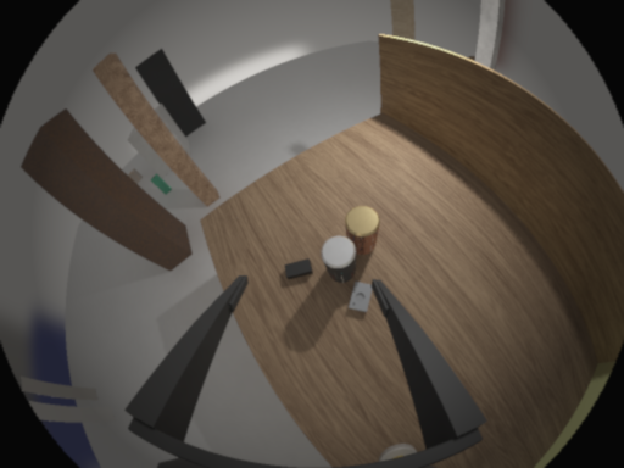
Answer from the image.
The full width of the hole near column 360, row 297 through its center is 2.1 centimetres.
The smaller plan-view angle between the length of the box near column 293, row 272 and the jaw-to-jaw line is 13 deg.
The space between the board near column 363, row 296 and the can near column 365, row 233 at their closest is 7.0 centimetres.
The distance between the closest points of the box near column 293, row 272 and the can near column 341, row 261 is 3.8 centimetres.
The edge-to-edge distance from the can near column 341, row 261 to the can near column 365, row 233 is 1.8 centimetres.
